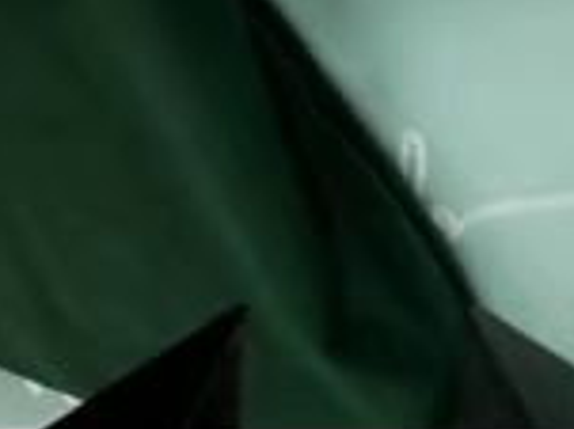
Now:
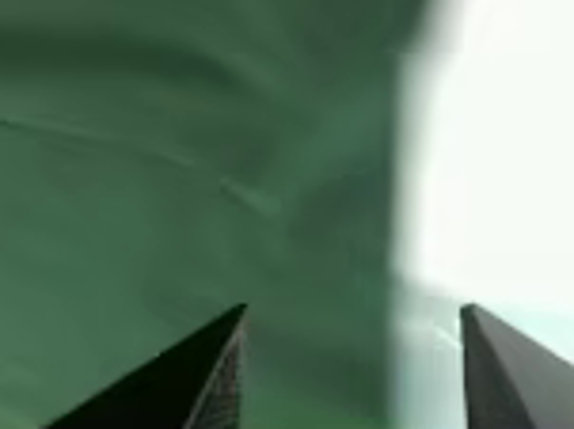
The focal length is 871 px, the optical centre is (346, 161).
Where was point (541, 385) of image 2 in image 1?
on the gripper
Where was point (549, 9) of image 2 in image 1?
out of view
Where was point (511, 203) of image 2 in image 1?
out of view
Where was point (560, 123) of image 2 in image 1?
out of view
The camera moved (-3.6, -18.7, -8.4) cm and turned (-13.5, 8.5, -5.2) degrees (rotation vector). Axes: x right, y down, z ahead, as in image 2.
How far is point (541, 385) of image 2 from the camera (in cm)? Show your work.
Same point in image 1: it moves with the camera, so can't triangulate
Depth ~ 14.9 cm
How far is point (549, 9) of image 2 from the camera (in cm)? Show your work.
Same point in image 1: out of view, so can't triangulate
Depth ~ 21.6 cm
